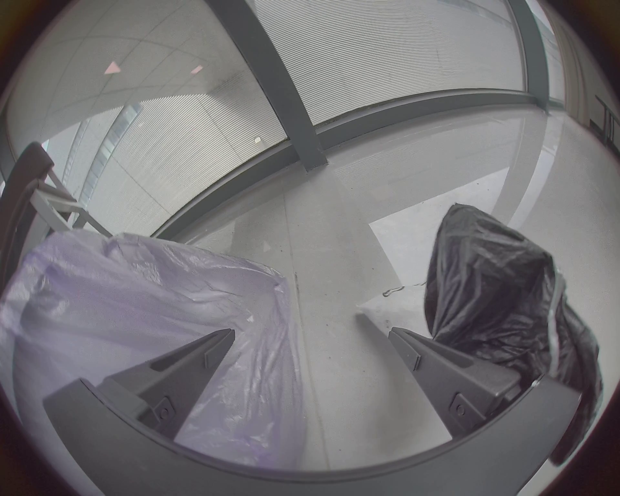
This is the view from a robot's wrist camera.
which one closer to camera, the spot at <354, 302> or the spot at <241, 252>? spot at <354, 302>
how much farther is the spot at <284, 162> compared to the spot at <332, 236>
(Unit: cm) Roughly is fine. 21
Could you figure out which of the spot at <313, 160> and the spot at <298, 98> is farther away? spot at <313, 160>
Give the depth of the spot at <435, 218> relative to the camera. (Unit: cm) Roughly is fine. 22
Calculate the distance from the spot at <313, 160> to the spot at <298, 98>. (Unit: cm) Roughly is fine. 15
